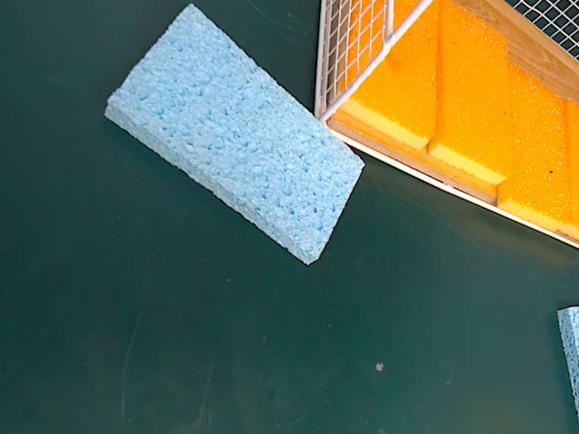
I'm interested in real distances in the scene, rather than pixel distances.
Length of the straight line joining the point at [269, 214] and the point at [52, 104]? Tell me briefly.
~10.2 cm
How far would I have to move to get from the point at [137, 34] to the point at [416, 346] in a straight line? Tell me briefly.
Around 22.1 cm.
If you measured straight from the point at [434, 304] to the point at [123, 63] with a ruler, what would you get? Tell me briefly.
roughly 21.4 cm
